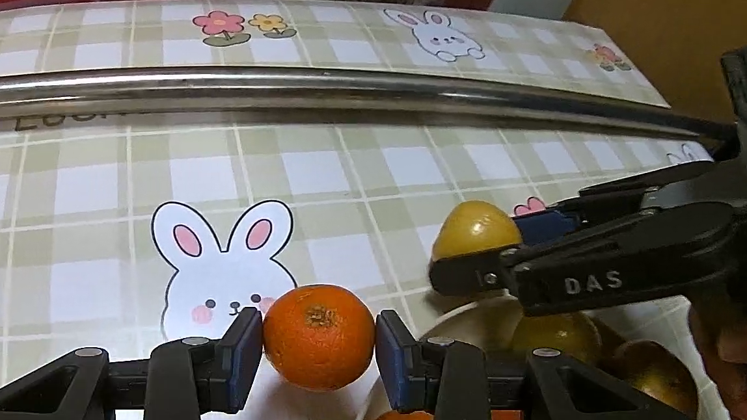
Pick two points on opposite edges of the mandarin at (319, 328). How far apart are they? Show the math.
Real size ≈ 3.4 cm
Endpoints: (319, 285), (319, 392)
Size in pixels = 392 − 285 = 107 px
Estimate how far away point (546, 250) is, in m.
0.17
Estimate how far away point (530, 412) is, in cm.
8.3
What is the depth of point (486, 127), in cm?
34.7
